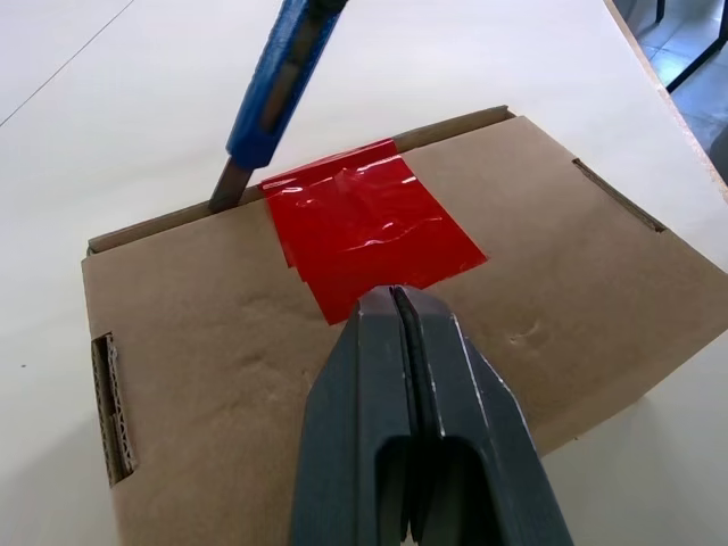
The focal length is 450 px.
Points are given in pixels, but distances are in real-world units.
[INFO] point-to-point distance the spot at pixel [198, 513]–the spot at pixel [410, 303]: 53 mm.
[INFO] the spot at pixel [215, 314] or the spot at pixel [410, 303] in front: The spot at pixel [410, 303].
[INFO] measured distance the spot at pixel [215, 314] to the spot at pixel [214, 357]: 12 mm.
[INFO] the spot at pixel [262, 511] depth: 77 mm.
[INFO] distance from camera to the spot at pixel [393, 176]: 140 mm.
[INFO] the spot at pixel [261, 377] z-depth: 96 mm.
